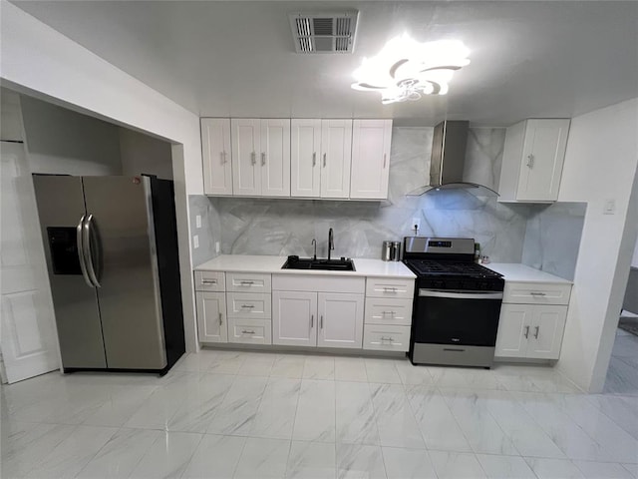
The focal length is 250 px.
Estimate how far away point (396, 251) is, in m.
2.939
